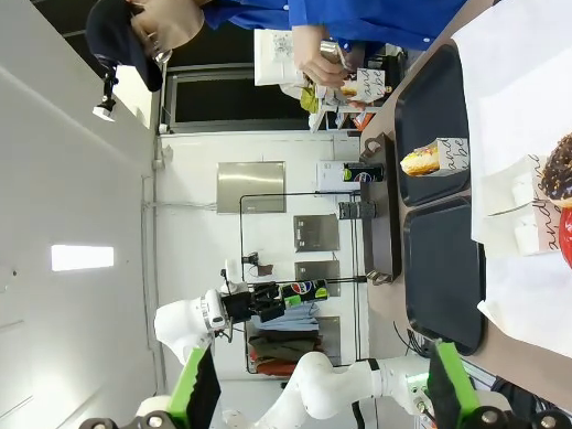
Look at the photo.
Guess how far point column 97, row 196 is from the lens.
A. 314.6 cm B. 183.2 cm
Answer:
A
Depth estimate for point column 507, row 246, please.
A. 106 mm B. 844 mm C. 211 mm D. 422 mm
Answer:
D
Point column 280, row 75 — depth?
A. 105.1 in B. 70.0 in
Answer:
A
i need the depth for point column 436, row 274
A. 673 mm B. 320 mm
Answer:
A
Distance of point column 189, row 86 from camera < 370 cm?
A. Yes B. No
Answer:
B
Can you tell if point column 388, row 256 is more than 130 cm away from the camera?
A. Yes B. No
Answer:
B
